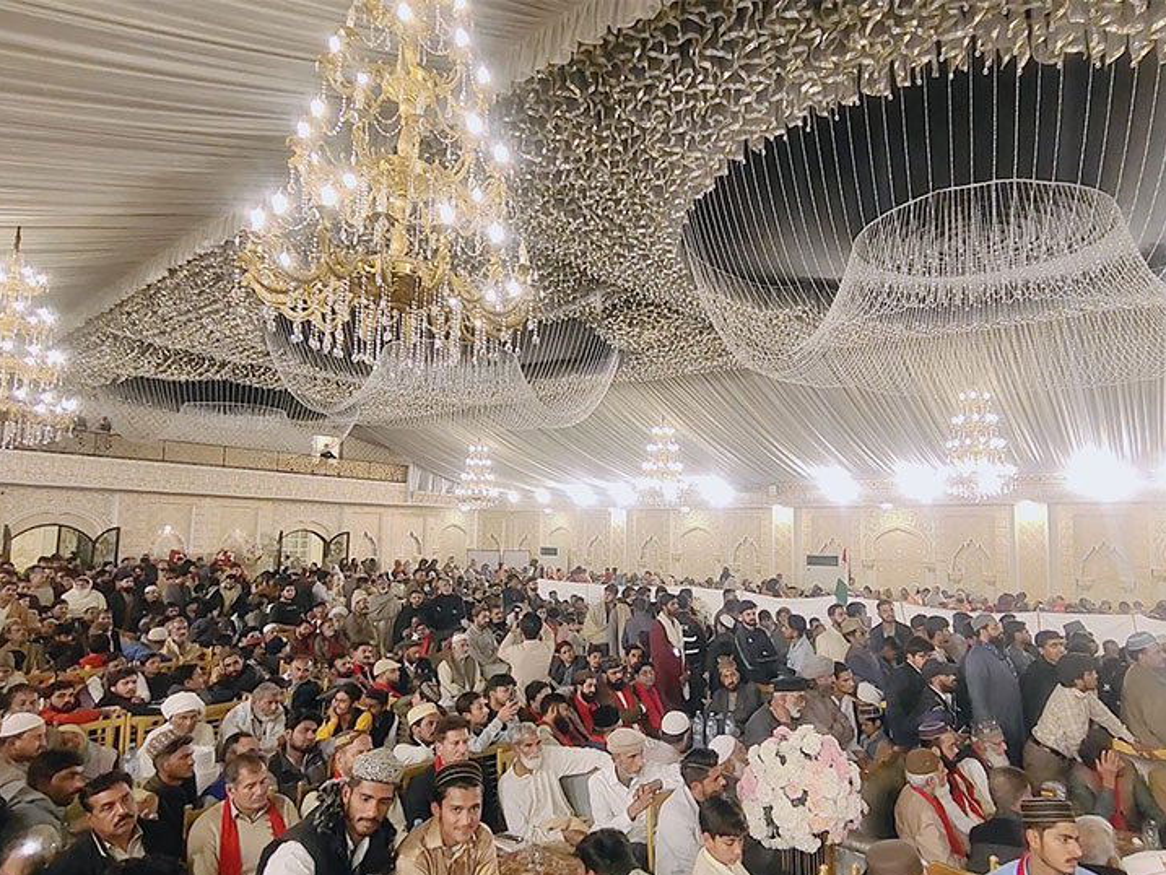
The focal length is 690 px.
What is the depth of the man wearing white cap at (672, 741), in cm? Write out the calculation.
Edges: (669, 710), (669, 765)
Actual size ≈ 29.3 cm
Size in pixels = 765 - 710 = 55 px
Distance from the camera = focal length · actual size / size in pixels = 690 · 29.3 / 55 = 367.6 cm
